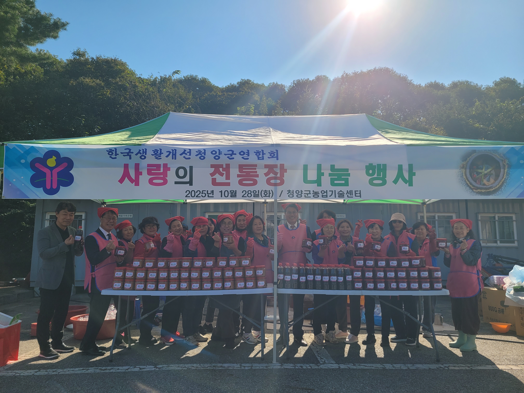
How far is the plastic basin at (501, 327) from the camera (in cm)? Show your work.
Edge pixels: (489, 323), (511, 324)
Real size ~ 30.9 cm
Size in pixels = sqrt((511 - 489)**2 + (324 - 323)**2) = 22 px
Focal length ~ 390 px
Distance from the camera = focal length * real size / size in pixels = 390 * 30.9 / 22 = 547.8 cm
